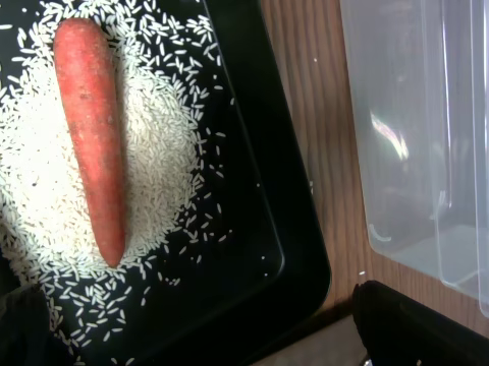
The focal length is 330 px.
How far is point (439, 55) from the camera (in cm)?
19.0
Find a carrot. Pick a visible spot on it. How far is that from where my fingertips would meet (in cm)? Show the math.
Where the fingertips would meet: pixel (195, 300), depth ≈ 9.5 cm
Carrot: pixel (84, 55), depth ≈ 15.6 cm
Forward = object depth − fingertip depth = 15.6 − 9.5 = 6.1 cm
Right of the fingertips ≈ -5.3 cm
Down from the fingertips ≈ -9.5 cm
Distance = √(forward² + right² + down²) = √(6.1² + (-5.3)² + (-9.5)²) = 12.5 cm
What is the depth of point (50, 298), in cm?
19.4
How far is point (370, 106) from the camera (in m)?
0.247
